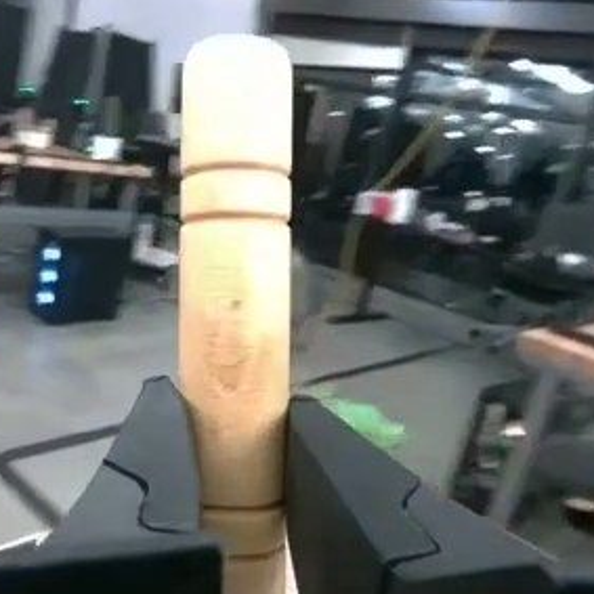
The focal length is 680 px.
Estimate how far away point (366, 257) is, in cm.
520.6
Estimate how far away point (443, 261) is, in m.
5.061
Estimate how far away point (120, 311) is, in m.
4.011
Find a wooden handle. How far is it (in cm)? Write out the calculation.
Pixel: (236, 244)
Opposite edges: (179, 359), (290, 360)
Size in pixels = sqrt((290 - 179)^2 + (360 - 359)^2) = 111 px
True size: about 1.6 cm
Distance from the camera = focal length * true size / size in pixels = 680 * 1.6 / 111 = 9.8 cm
